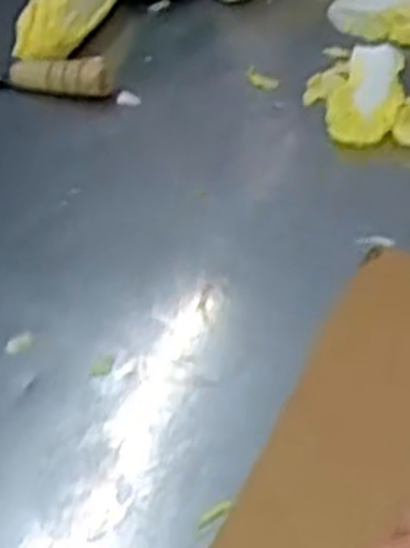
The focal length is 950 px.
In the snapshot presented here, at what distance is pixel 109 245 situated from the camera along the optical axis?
2.189 ft

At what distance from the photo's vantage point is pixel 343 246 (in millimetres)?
631

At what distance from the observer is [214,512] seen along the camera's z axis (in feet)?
1.695

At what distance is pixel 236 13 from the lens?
2.659 feet

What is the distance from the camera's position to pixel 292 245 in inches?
25.50

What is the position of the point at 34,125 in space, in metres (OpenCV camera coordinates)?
(-0.132, -0.117, 0.753)

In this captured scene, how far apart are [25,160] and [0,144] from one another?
3.0 cm

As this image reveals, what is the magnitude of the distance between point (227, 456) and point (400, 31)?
0.381 meters

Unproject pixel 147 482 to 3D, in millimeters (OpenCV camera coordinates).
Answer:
(-31, 116, 542)

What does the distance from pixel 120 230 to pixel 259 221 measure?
0.098 meters

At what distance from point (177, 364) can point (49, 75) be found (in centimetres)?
29.5

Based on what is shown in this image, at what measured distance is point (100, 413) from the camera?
1.894ft

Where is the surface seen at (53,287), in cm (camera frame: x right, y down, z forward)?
(-10.0, 0.9, 65.0)

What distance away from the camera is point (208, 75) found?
0.763 meters

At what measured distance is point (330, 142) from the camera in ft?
2.254

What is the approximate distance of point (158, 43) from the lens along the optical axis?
32.00 inches

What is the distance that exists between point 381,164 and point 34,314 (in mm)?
260

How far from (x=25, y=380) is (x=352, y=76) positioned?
332mm
